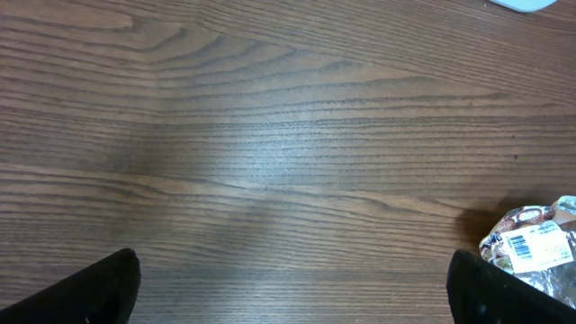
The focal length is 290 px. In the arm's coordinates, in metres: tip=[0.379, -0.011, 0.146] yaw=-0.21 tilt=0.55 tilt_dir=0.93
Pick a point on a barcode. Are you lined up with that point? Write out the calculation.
Barcode: pixel (517, 241)
Where the gripper would land: (243, 209)
Error right in the picture ≈ 0.240 m
Error up in the picture ≈ -0.031 m
Picture right, in the arm's axes = (cos(yaw), sin(yaw)) = (cos(-0.21), sin(-0.21)) = (0.978, -0.208)
Picture up, in the arm's axes = (-sin(yaw), cos(yaw)) = (0.208, 0.978)
Move = error right * picture right + error up * picture up = 0.240 * (0.978, -0.208) + (-0.031) * (0.208, 0.978) = (0.228, -0.080) m
Goal = tip + move = (0.379, -0.011) + (0.228, -0.080) = (0.607, -0.091) m
Distance to move = sqrt(0.228^2 + (-0.080)^2) = 0.242 m
Lined up (within 0.02 m)? 0.242 >= 0.02, so no
